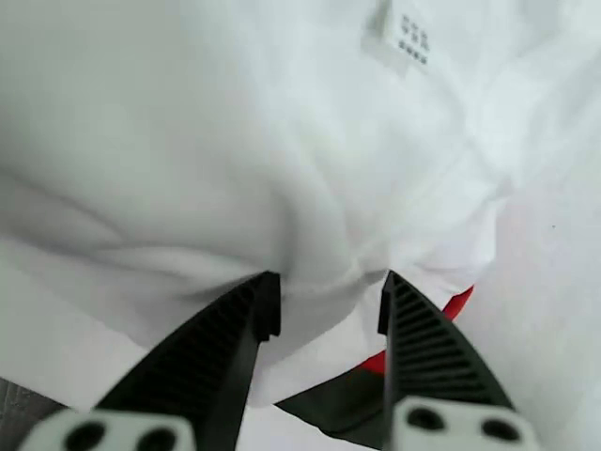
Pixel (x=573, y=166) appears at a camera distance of 161 millimeters.
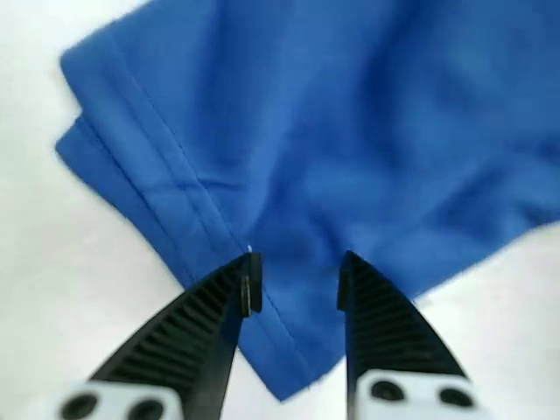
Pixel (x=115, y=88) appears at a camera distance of 143 millimeters.
